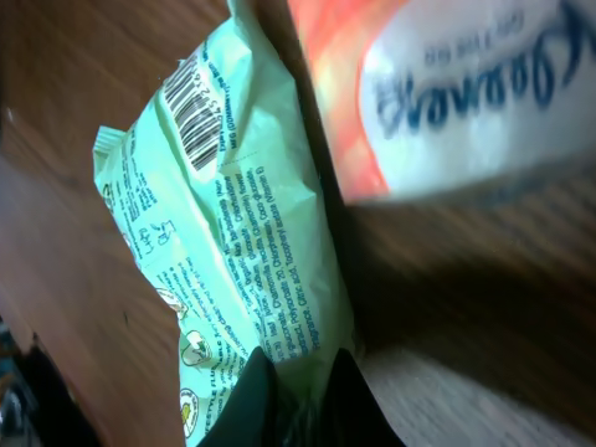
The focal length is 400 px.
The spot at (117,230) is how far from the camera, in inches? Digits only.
7.5
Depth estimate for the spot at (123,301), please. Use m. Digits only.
0.206
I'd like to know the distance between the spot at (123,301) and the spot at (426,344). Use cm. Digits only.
16.2
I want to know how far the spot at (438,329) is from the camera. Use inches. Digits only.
3.7
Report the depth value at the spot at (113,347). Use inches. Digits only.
9.1
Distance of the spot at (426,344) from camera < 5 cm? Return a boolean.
False
